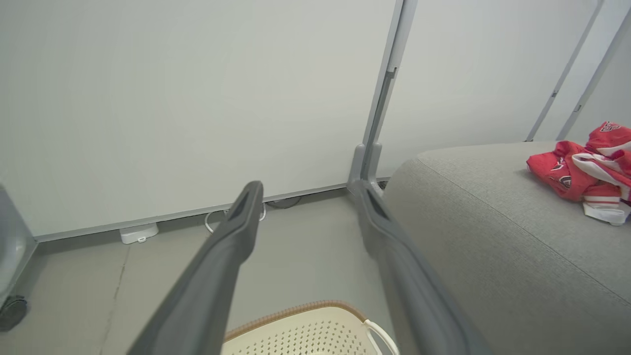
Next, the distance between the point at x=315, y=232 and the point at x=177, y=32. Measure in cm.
64.8
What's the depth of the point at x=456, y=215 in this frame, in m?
0.465
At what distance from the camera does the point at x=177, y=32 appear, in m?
0.483
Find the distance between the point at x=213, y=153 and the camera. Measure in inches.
25.3
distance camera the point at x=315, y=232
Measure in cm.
79.4
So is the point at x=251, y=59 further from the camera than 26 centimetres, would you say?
Yes
